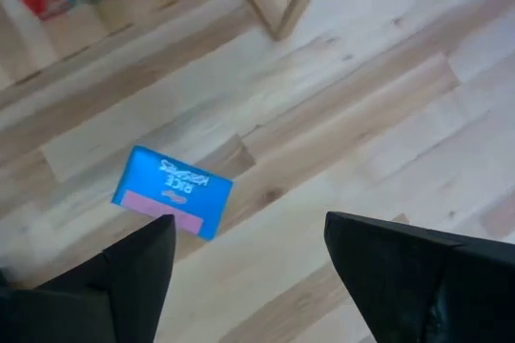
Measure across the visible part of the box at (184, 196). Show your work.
Actual span ≈ 7.2 cm
Endpoints: (123, 173), (223, 212)
Span in the image = √((223 − 123)² + (212 − 173)²) = 107 px
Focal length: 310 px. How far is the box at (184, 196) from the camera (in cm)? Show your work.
Depth = focal length × actual span / span in the image = 310 × 7.2 / 107 = 20.9 cm
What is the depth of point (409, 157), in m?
0.36
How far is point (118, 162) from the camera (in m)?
0.33
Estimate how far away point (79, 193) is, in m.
0.32
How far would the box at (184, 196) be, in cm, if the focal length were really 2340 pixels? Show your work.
Depth = focal length × actual span / span in the image = 2340 × 7.2 / 107 = 157.5 cm
